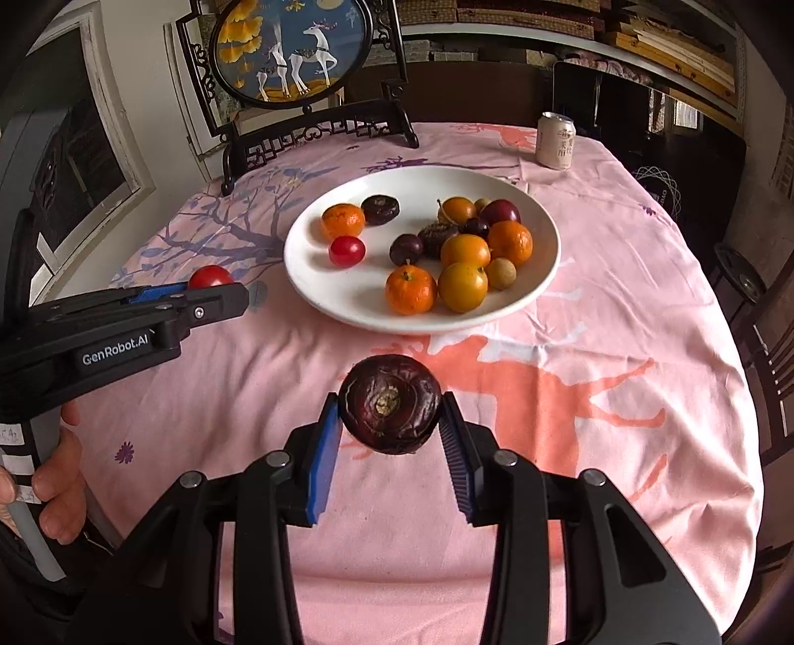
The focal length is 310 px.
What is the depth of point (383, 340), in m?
0.229
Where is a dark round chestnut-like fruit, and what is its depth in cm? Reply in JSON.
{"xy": [390, 397], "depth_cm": 11.1}
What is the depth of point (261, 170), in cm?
52.7
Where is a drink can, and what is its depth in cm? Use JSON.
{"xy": [555, 128], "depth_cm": 35.0}
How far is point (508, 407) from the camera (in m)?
0.183
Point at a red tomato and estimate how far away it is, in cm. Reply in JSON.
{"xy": [346, 251], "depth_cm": 26.0}
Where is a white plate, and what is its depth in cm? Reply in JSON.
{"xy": [346, 294], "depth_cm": 25.4}
